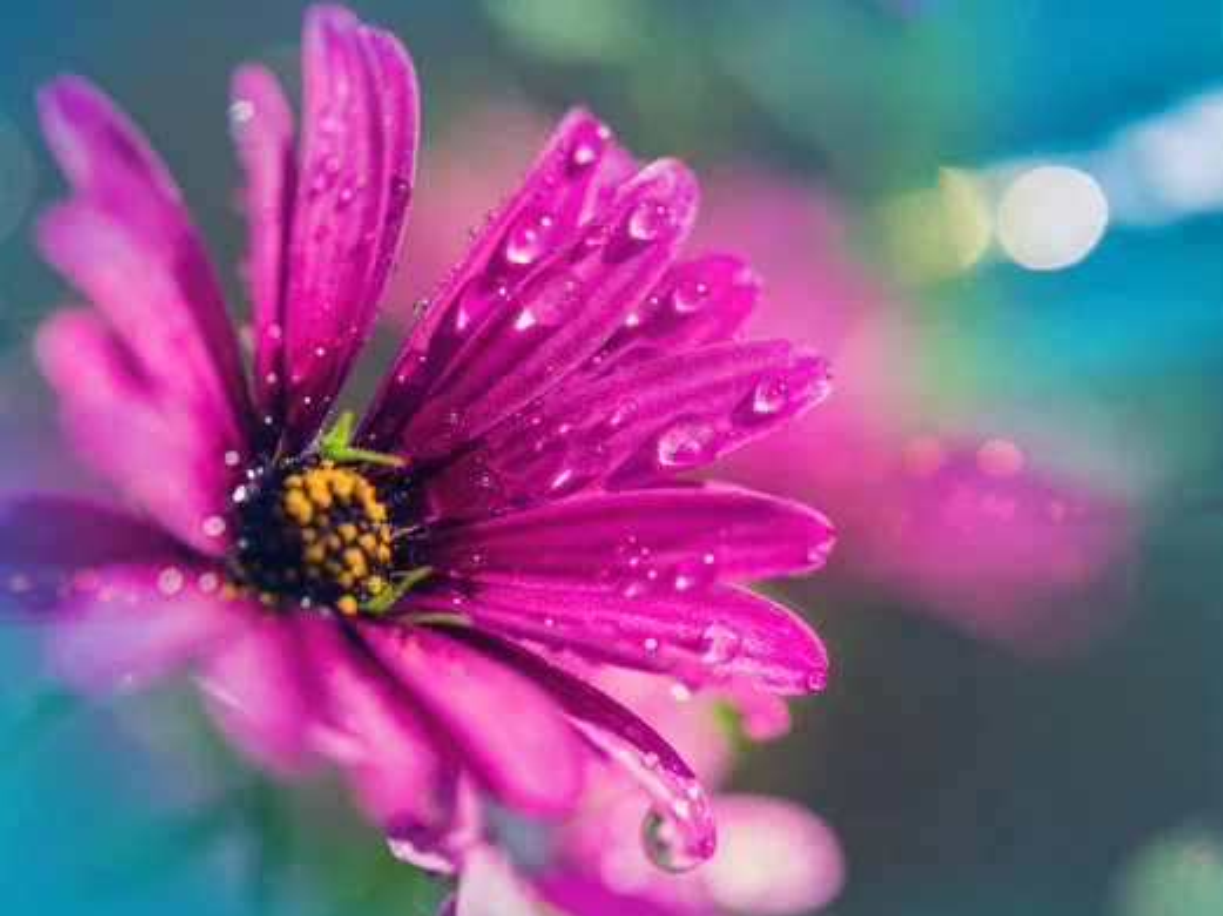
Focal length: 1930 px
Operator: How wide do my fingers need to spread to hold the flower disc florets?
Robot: 1.0 cm
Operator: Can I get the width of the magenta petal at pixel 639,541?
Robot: 0.6 cm
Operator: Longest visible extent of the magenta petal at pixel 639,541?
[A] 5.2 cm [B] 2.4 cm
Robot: B
